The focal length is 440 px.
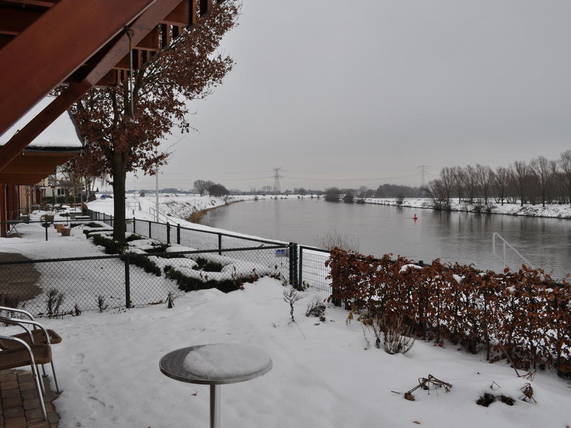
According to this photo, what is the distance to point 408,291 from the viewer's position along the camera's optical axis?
5.54m

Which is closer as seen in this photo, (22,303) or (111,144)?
(22,303)

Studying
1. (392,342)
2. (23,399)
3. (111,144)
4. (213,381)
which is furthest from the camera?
(111,144)

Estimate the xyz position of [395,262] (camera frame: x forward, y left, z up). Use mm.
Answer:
(5823, -1447, -639)

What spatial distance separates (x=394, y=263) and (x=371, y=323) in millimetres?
840

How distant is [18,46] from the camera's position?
151cm

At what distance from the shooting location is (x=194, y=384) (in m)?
4.14

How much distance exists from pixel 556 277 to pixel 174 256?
11.6m

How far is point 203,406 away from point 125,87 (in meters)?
3.31

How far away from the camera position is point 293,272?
831cm

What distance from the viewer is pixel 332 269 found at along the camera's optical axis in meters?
6.79

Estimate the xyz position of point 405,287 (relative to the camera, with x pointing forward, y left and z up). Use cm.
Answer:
(557, -151, -93)

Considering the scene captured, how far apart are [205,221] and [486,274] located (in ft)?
112

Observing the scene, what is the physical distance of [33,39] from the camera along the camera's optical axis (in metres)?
1.53

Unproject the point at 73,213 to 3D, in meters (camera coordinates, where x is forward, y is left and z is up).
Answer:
(30.47, 14.99, 0.06)

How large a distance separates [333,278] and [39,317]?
14.7 ft

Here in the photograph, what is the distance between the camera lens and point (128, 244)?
1381cm

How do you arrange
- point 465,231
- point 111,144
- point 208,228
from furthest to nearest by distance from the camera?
point 465,231
point 208,228
point 111,144

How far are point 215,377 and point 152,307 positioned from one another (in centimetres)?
483

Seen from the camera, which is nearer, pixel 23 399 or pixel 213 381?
pixel 213 381

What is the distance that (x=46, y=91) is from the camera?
5.03 feet

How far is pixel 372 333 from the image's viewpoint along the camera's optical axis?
5433 mm
